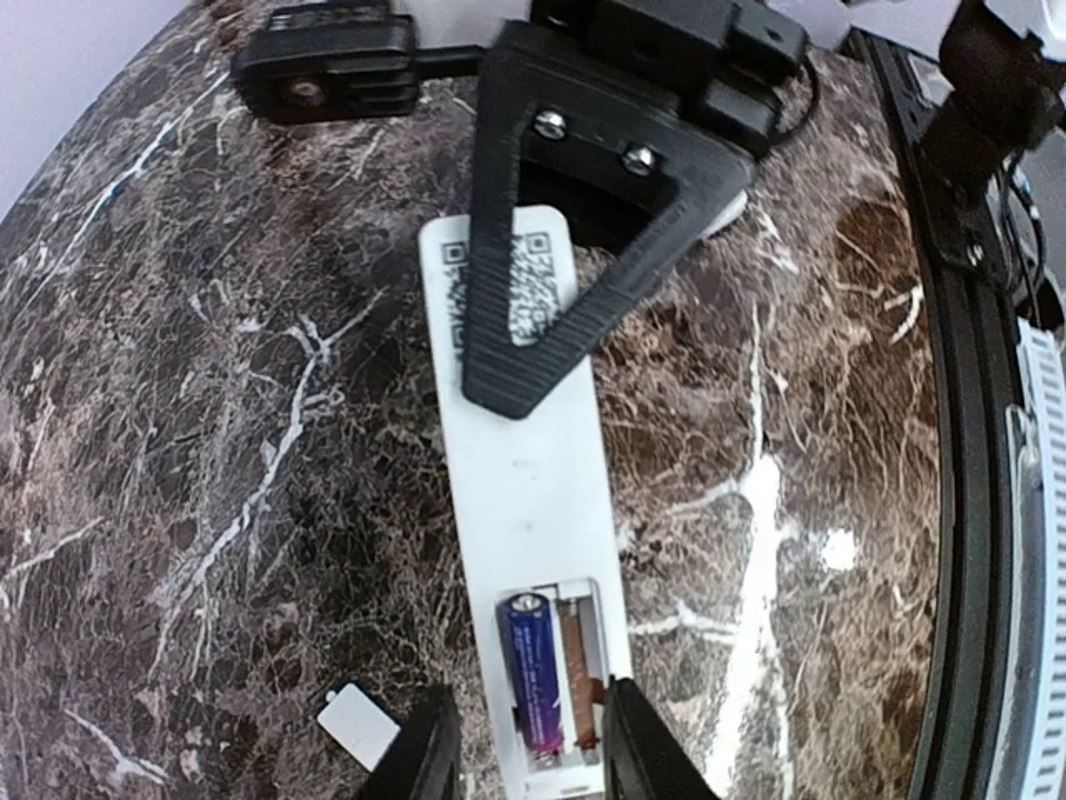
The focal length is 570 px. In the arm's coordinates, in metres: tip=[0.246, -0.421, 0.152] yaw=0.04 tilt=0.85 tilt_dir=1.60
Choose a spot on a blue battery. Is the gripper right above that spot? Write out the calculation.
Blue battery: pixel (527, 609)
Going straight down, the gripper lands at: (530, 693)
Error right in the picture ≈ -0.001 m
Error up in the picture ≈ 0.020 m
Picture right, in the arm's axes = (cos(yaw), sin(yaw)) = (cos(0.04), sin(0.04)) = (0.999, 0.040)
Picture up, in the arm's axes = (-sin(yaw), cos(yaw)) = (-0.040, 0.999)
Move = error right · picture right + error up · picture up = -0.001 · (0.999, 0.040) + 0.020 · (-0.040, 0.999) = (-0.002, 0.020) m
Goal = tip + move = (0.246, -0.421) + (-0.002, 0.020) = (0.244, -0.401) m
Length of the move = √((-0.002)² + 0.020²) = 0.02010 m
Lined up (within 0.02 m)? 0.02010 ≥ 0.02, so no
